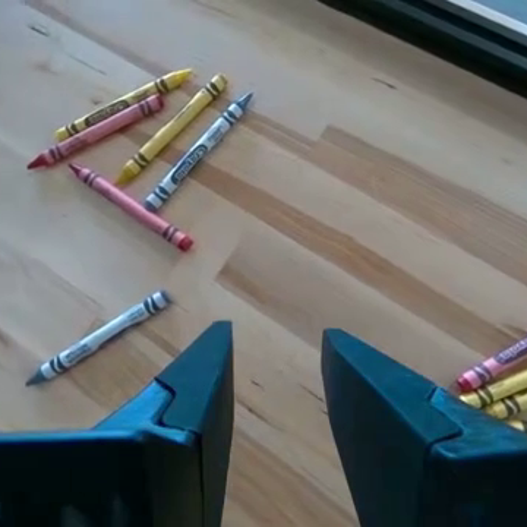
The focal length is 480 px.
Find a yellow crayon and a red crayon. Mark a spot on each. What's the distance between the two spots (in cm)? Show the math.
Yellow crayon: at (214, 88), depth ~ 28.6 cm
Red crayon: at (179, 239), depth ~ 26.6 cm
Difference across the image ~ 9.4 cm
Depth difference = 28.6 - 26.6 = 2.0 cm
Total distance = sqrt(difference across the image**2 + depth difference**2) = sqrt(9.4**2 + 2.0**2) = 9.6 cm
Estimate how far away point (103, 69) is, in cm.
30.4
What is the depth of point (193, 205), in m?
0.28
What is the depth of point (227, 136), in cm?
28.4
